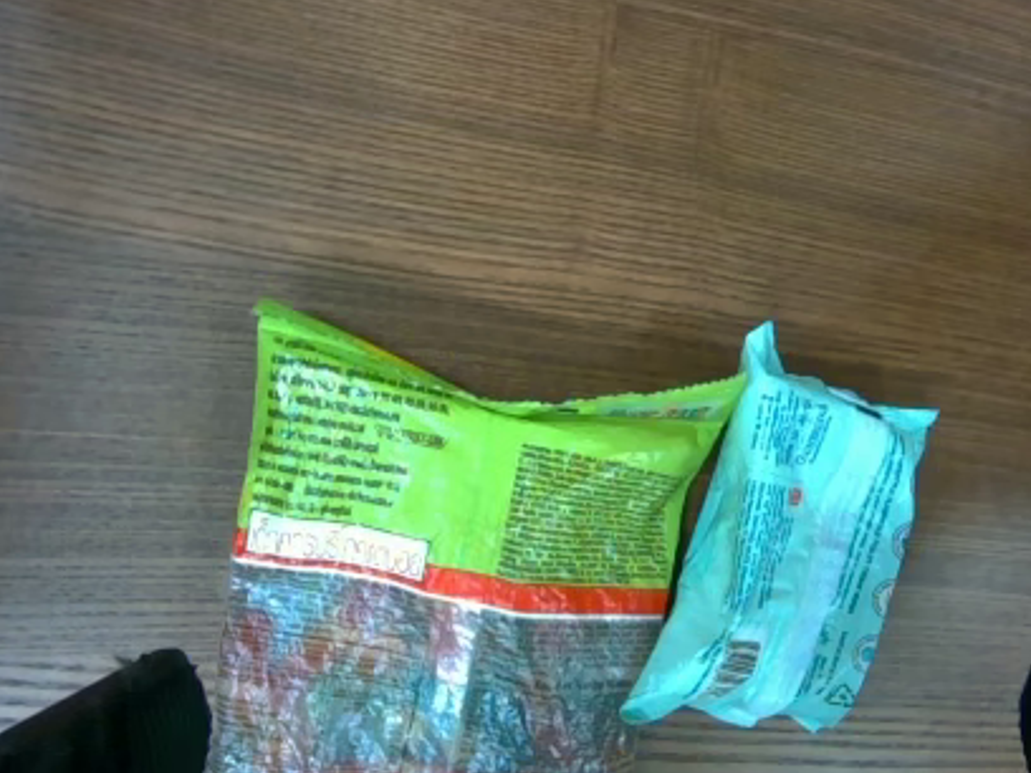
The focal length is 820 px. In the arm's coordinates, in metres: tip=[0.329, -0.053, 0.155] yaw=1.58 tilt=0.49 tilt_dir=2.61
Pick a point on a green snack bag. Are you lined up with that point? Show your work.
Green snack bag: at (456, 529)
Spot straight below the gripper: (483, 506)
Error right in the image: about -0.008 m
Error up in the image: about -0.006 m
Image right, in the arm's axes = (cos(yaw), sin(yaw)) = (cos(1.58), sin(1.58)) = (-0.009, 1.000)
Image up, in the arm's axes = (-sin(yaw), cos(yaw)) = (-1.000, -0.009)
Move = error right * image right + error up * image up = -0.008 * (-0.009, 1.000) + (-0.006) * (-1.000, -0.009) = (0.006, -0.008) m
Target = tip + move = (0.329, -0.053) + (0.006, -0.008) = (0.335, -0.061) m
Length of the move = sqrt(0.006^2 + (-0.008)^2) = 0.010 m
Lined up (within 0.02 m)? 0.010 < 0.02, so yes
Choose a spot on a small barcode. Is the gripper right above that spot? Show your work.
Small barcode: at (744, 653)
Spot straight below the gripper: (483, 506)
Error right in the image: about 0.077 m
Error up in the image: about -0.046 m
Image right, in the arm's axes = (cos(yaw), sin(yaw)) = (cos(1.58), sin(1.58)) = (-0.009, 1.000)
Image up, in the arm's axes = (-sin(yaw), cos(yaw)) = (-1.000, -0.009)
Move = error right * image right + error up * image up = 0.077 * (-0.009, 1.000) + (-0.046) * (-1.000, -0.009) = (0.045, 0.077) m
Target = tip + move = (0.329, -0.053) + (0.045, 0.077) = (0.374, 0.024) m
Length of the move = sqrt(0.045^2 + 0.077^2) = 0.089 m
Lined up (within 0.02 m)? 0.089 >= 0.02, so no
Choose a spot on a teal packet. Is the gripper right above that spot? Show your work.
Teal packet: at (794, 562)
Spot straight below the gripper: (483, 506)
Error right in the image: about 0.093 m
Error up in the image: about -0.020 m
Image right, in the arm's axes = (cos(yaw), sin(yaw)) = (cos(1.58), sin(1.58)) = (-0.009, 1.000)
Image up, in the arm's axes = (-sin(yaw), cos(yaw)) = (-1.000, -0.009)
Move = error right * image right + error up * image up = 0.093 * (-0.009, 1.000) + (-0.020) * (-1.000, -0.009) = (0.019, 0.093) m
Target = tip + move = (0.329, -0.053) + (0.019, 0.093) = (0.348, 0.040) m
Length of the move = sqrt(0.019^2 + 0.093^2) = 0.095 m
Lined up (within 0.02 m)? 0.095 >= 0.02, so no
